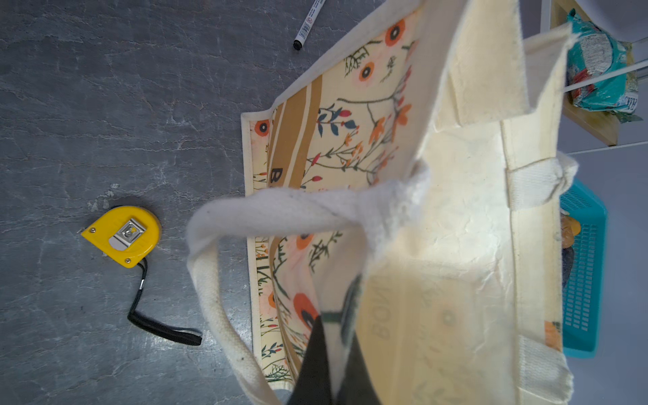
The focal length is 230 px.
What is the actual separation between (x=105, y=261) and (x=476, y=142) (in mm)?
399

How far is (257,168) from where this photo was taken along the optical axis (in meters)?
0.327

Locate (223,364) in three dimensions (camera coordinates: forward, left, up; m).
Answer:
(0.303, 0.139, -0.206)

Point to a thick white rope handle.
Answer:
(280, 213)

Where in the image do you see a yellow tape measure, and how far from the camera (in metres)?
(122, 235), 0.247 metres

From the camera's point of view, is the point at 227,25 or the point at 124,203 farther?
the point at 227,25

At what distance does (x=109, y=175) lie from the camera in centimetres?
26.2

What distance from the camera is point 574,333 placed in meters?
0.576

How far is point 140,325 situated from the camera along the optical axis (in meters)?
0.265

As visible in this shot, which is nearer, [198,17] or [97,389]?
[97,389]

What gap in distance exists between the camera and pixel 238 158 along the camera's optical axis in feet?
1.049

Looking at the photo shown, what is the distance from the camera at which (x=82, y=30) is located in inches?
10.09

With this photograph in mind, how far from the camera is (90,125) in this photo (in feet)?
0.840

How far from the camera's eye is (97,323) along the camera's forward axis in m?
0.254

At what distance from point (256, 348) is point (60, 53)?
0.401m

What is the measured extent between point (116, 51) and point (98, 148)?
110mm

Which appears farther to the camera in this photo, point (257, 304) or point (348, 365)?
point (257, 304)

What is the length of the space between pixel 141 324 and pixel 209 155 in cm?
20.6

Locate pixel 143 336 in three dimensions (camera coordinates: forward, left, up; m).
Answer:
(0.270, 0.219, -0.153)
